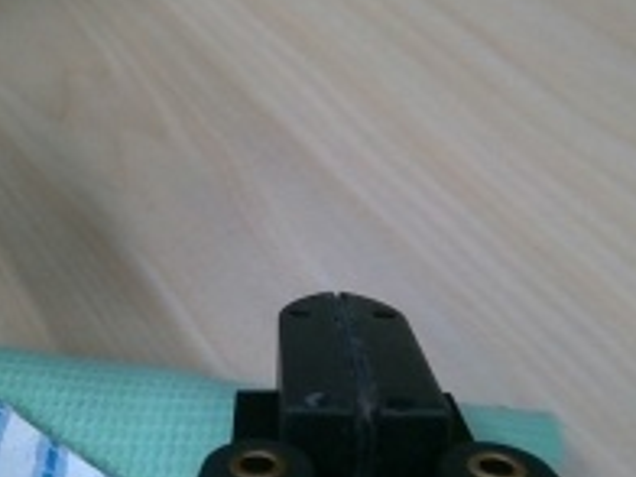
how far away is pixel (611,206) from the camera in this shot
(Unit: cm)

It's about 20.7 cm away.

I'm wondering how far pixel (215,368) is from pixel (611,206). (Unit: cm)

Roughly 12.0 cm in a straight line.

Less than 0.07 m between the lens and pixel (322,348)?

no

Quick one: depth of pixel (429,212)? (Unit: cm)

20.6 cm or so.

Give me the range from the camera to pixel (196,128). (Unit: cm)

I'd estimate 22.8 cm.

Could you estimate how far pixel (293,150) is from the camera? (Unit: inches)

Roughly 8.7 in.

